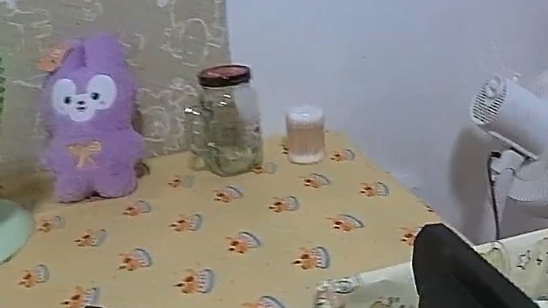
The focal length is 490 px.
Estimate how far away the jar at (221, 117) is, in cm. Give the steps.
Real size ≈ 15.2 cm
Edges: (214, 67), (230, 175)
Size in the image = √((230 - 214)² + (175 - 67)²) = 109 px
Distance from the camera = focal length × real size / size in the image = 490 × 15.2 / 109 = 68.3 cm
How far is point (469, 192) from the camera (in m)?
1.021
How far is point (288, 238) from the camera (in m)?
0.526
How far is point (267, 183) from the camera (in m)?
0.649
